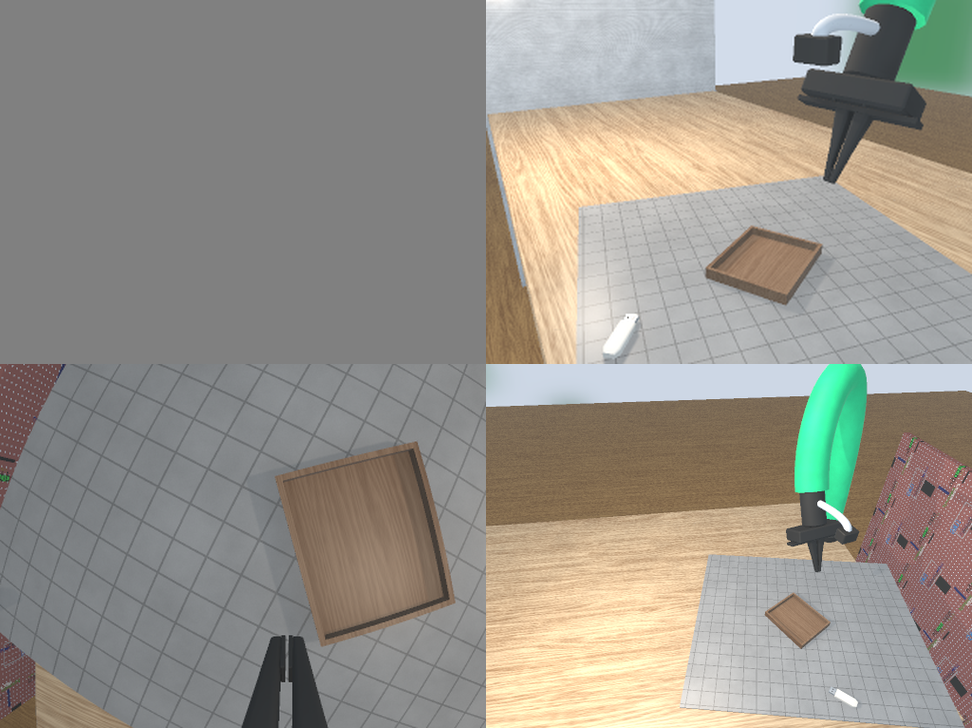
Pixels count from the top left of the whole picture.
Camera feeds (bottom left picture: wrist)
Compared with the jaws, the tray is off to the right.
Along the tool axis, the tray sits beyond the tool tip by 115 mm.
